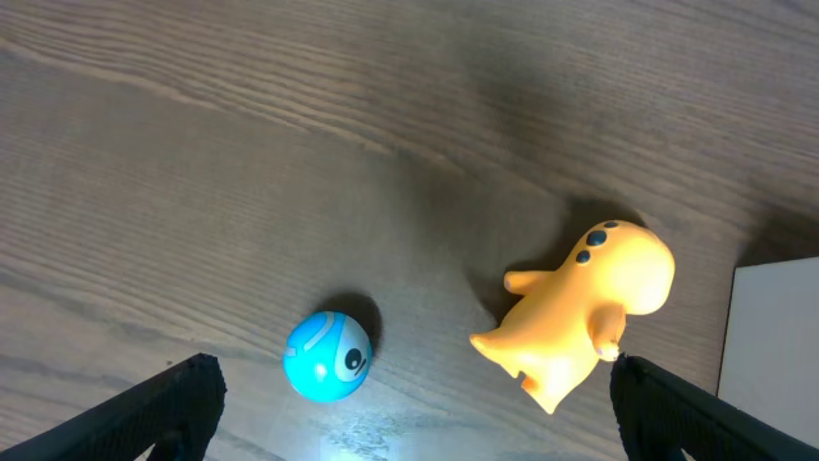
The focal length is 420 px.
If the two objects switched spots, which would shift right in the camera's view, the yellow dinosaur toy or the blue ball? The blue ball
Which side of the yellow dinosaur toy is the inner side, facing the blue ball, in the image, left or right? Left
